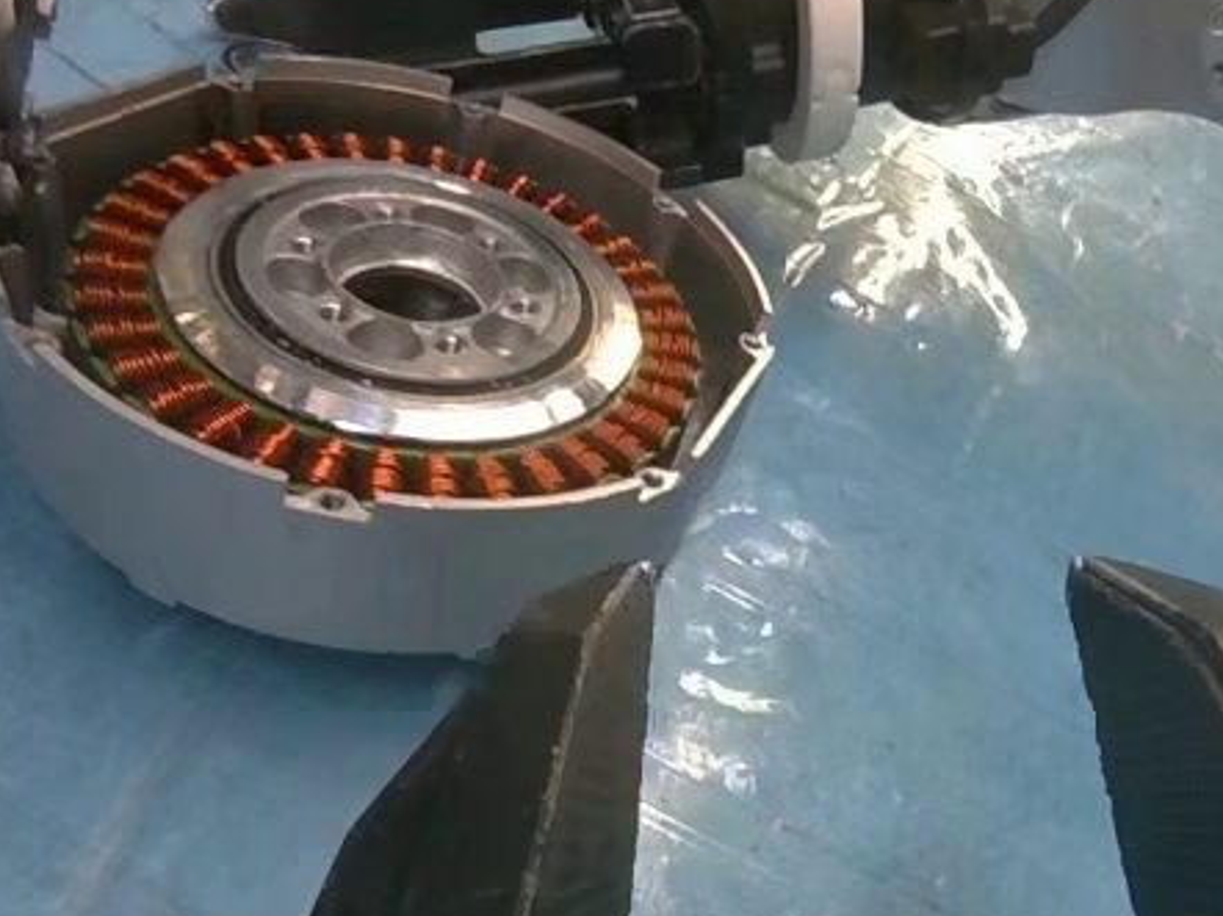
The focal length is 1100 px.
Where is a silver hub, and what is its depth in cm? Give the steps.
Location: (399, 303)
Edge pixels: (156, 270), (639, 333)
Span in pixels = sqrt((639 - 156)^2 + (333 - 270)^2) = 487 px
Actual span: about 5.8 cm
Depth = focal length * actual span / span in pixels = 1100 * 5.8 / 487 = 13.1 cm
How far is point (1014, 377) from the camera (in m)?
0.228
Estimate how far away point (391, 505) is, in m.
0.104
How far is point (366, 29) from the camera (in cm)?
21.3
